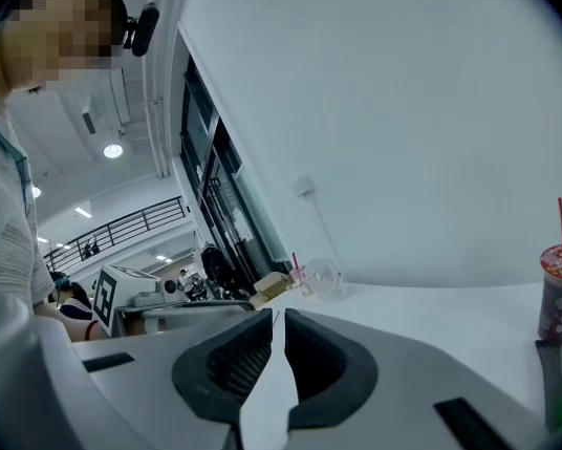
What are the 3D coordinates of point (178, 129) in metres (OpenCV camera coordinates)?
(-2.673, -2.555, 3.397)

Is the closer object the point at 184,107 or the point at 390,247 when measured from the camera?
the point at 390,247

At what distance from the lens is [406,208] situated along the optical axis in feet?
1.44

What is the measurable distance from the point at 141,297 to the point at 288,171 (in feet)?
2.57

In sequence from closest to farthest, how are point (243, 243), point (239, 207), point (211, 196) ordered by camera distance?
point (239, 207), point (243, 243), point (211, 196)

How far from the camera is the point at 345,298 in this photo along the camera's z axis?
55.5cm

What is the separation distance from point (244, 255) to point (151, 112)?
4.06 m

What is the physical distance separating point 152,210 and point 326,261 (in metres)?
5.72

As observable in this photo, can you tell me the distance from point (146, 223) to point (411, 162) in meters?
5.90

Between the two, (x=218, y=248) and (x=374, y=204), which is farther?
(x=218, y=248)

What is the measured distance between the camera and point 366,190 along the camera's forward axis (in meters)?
0.53

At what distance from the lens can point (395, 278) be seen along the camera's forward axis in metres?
0.53

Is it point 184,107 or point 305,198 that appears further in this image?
point 184,107

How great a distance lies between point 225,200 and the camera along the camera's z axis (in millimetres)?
2563

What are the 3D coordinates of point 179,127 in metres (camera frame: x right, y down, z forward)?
(-2.625, -2.591, 3.365)

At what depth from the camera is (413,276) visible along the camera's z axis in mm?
467

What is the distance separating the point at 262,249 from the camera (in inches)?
78.57

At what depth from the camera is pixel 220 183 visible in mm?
2475

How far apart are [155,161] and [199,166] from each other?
287.3cm

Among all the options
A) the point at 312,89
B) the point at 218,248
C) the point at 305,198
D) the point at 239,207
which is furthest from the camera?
the point at 218,248

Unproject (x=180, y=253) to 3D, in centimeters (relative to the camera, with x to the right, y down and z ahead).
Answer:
(-343.7, 96.2, 484.0)

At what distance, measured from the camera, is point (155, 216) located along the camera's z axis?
4.26 m

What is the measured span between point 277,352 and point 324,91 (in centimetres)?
92.0
